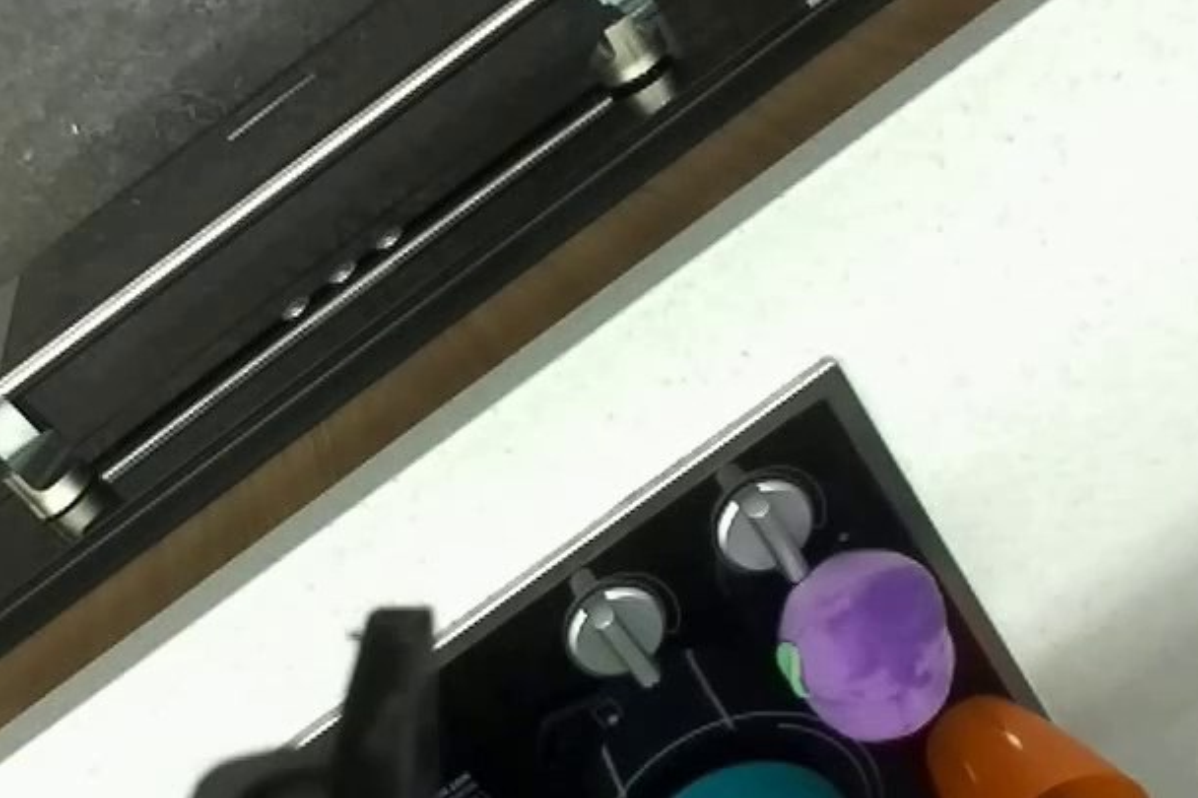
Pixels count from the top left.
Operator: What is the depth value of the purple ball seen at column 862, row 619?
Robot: Approx. 55.2 cm.
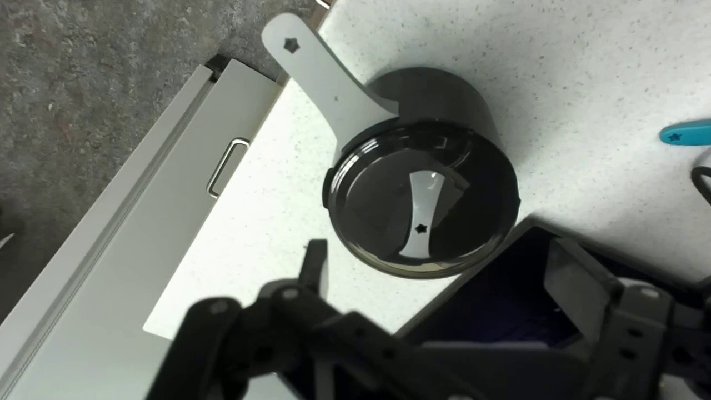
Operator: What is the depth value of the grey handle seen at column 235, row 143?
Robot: Approx. 44.8 cm.
